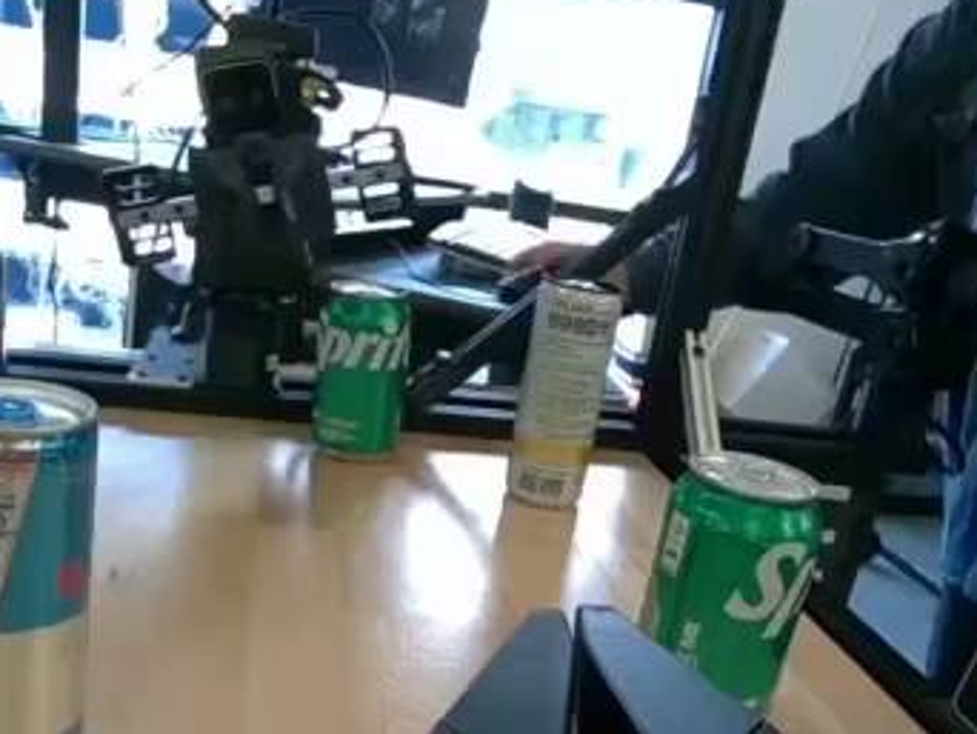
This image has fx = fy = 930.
What is the Euclidean distance from the gripper fingertips to the green can at (738, 555)? Tell me briefly. The green can at (738, 555) is 27.3 centimetres away.
Along the line the hand is pointing, how far ahead of the fingertips does the can lid at (738, 472) lie? Tell me briefly. About 26.6 centimetres along the axis.
How far must the arm move sideways so the gripper is aligned with the can lid at (738, 472)? Tell me briefly. 9.7 centimetres right or so.
